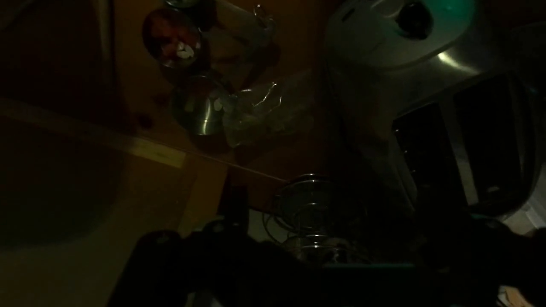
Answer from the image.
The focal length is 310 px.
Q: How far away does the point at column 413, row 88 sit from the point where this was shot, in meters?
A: approximately 0.249 m
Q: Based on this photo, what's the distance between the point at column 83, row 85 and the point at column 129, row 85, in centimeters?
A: approximately 6.8 cm
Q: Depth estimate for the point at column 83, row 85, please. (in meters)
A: approximately 0.460 m
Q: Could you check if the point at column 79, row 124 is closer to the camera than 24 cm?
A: no
